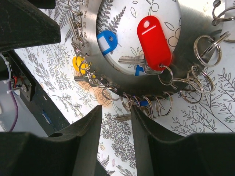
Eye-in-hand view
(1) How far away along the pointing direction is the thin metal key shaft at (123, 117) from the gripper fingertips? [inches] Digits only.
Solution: 0.3
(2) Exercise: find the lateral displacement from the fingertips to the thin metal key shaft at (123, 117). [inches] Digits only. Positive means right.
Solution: 0.3
